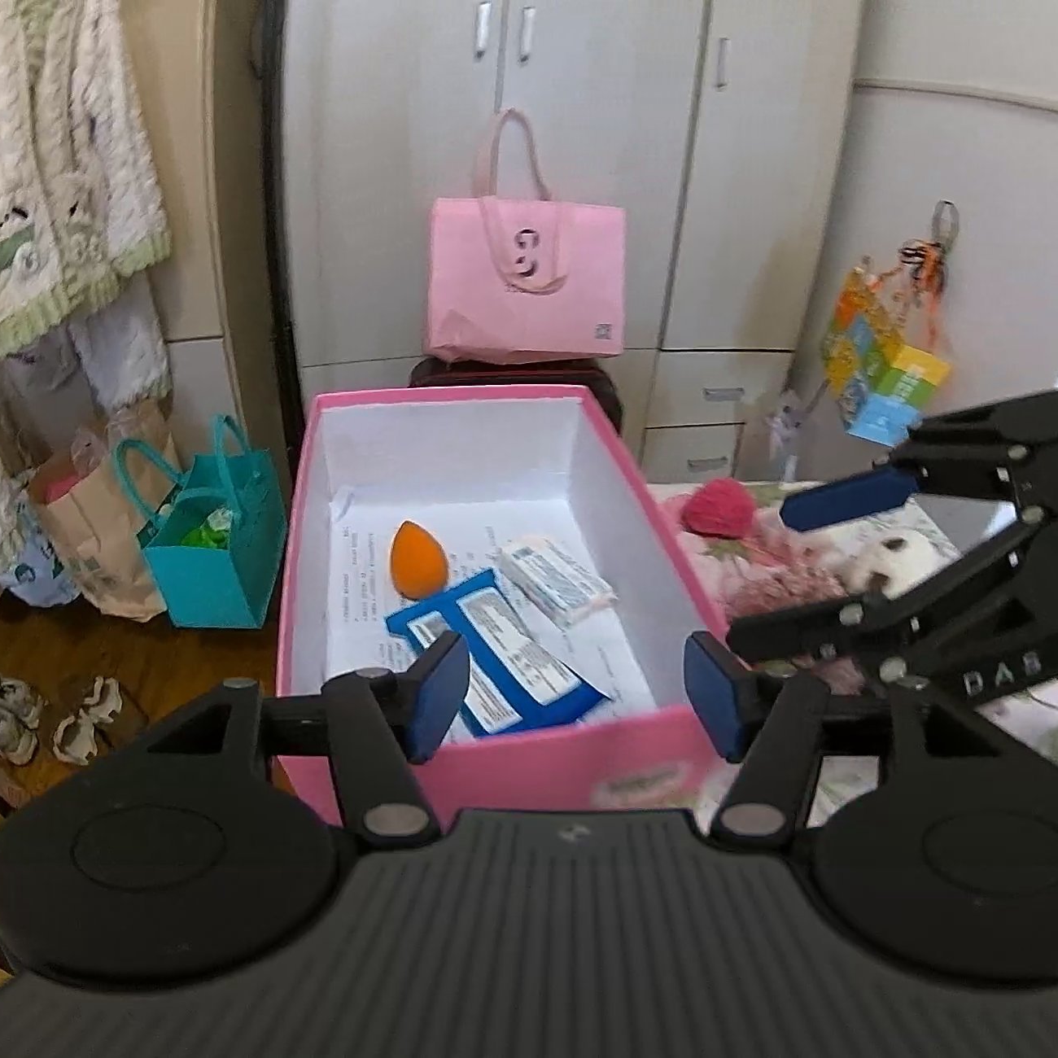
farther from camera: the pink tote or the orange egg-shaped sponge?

pink tote

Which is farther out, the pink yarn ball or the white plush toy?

pink yarn ball

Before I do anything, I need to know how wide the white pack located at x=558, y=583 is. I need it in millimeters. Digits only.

42

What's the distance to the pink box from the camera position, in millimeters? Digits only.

226

